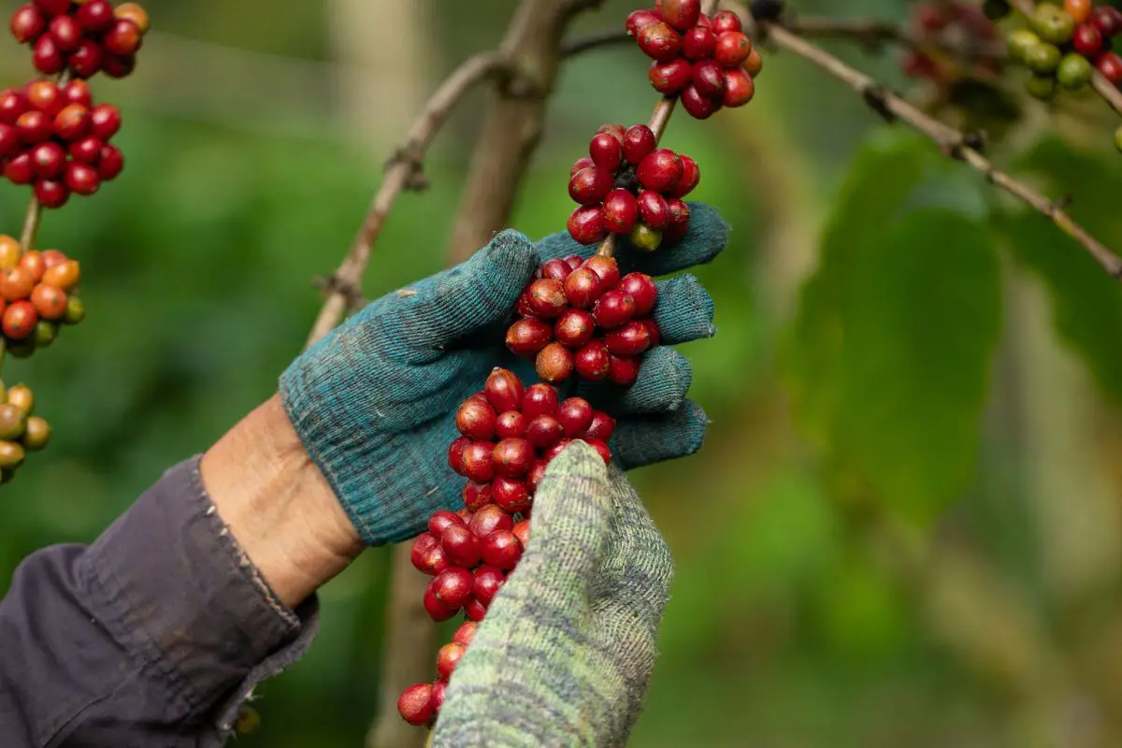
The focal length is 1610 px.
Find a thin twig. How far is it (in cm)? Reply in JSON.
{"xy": [397, 185], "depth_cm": 78.8}
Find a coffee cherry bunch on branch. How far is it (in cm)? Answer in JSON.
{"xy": [492, 506], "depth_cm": 62.3}
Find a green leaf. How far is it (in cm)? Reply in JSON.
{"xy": [898, 335], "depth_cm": 78.7}
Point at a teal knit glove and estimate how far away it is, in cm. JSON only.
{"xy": [453, 355], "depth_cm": 69.7}
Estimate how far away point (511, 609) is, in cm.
57.7
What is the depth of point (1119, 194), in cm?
74.9
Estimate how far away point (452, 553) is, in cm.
60.8
